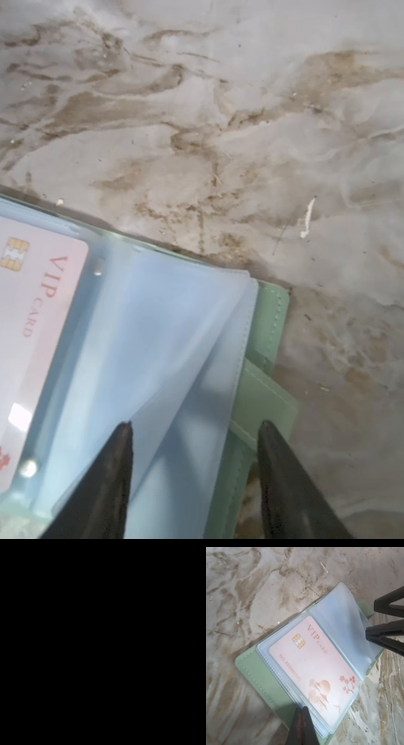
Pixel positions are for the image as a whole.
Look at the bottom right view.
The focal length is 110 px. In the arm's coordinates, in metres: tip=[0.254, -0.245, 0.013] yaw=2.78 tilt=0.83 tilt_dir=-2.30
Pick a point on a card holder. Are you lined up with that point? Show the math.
Card holder: pixel (255, 670)
Going straight down, the gripper lands at: (297, 714)
Offset right in the picture: about -0.039 m
Offset up in the picture: about 0.035 m
Picture right, in the arm's axes = (cos(yaw), sin(yaw)) = (cos(2.78), sin(2.78)) = (-0.935, 0.354)
Picture up, in the arm's axes = (-sin(yaw), cos(yaw)) = (-0.354, -0.935)
Move = offset right * picture right + offset up * picture up = -0.039 * (-0.935, 0.354) + 0.035 * (-0.354, -0.935) = (0.024, -0.047) m
Target = tip + move = (0.254, -0.245) + (0.024, -0.047) = (0.278, -0.292) m
Length of the move = sqrt(0.024^2 + (-0.047)^2) = 0.053 m
Lined up (within 0.02 m)? 0.053 >= 0.02, so no
